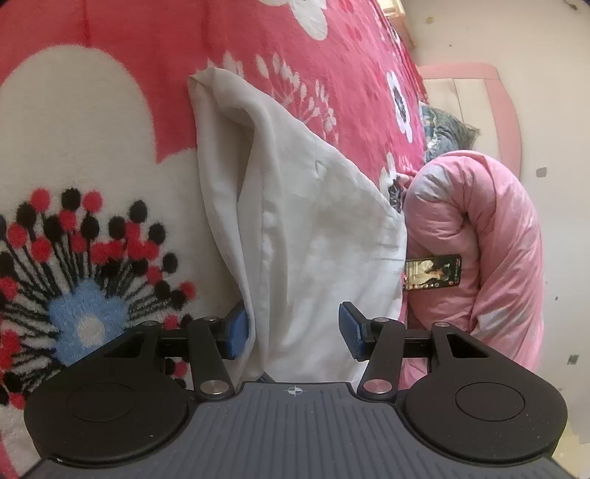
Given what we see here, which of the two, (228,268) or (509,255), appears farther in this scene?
(509,255)

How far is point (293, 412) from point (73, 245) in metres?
0.103

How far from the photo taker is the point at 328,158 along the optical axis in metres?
0.194

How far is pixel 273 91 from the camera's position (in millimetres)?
194

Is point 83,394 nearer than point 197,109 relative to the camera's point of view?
Yes

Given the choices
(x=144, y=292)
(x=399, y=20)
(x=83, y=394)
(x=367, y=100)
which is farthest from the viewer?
(x=399, y=20)

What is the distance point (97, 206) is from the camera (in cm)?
9.5

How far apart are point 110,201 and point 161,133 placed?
0.044 m

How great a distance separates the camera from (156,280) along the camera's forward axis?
0.121 meters

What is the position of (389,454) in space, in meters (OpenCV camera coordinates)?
(0.018, 0.042, 0.040)

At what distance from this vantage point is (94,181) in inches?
3.65

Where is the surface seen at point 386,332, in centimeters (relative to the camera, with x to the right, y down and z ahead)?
(3.2, 3.2, 9.1)

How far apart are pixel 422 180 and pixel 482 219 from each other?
0.508ft

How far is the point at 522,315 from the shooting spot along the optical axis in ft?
1.399

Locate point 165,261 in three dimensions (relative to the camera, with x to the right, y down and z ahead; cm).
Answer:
(-6.4, 0.9, 12.6)

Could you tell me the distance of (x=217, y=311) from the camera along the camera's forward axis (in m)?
0.152

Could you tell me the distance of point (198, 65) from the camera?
5.28 inches

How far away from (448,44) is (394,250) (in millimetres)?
1574

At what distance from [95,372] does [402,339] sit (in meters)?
0.098

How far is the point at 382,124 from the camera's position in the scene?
1.594 feet

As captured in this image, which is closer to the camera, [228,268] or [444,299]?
[228,268]

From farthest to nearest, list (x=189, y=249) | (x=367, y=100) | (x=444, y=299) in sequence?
(x=444, y=299), (x=367, y=100), (x=189, y=249)

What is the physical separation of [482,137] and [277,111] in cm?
139.5
